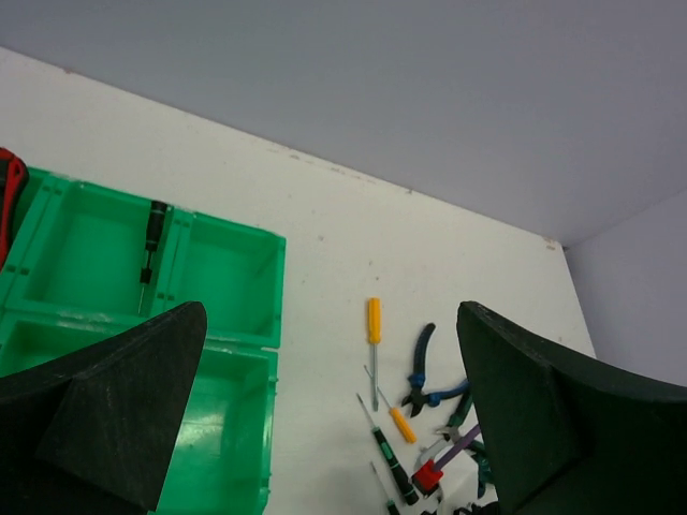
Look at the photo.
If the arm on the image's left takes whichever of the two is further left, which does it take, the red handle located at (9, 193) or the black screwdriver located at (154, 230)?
The red handle.

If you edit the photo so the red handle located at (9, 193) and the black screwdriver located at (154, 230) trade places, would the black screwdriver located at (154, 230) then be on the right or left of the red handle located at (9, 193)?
Left.

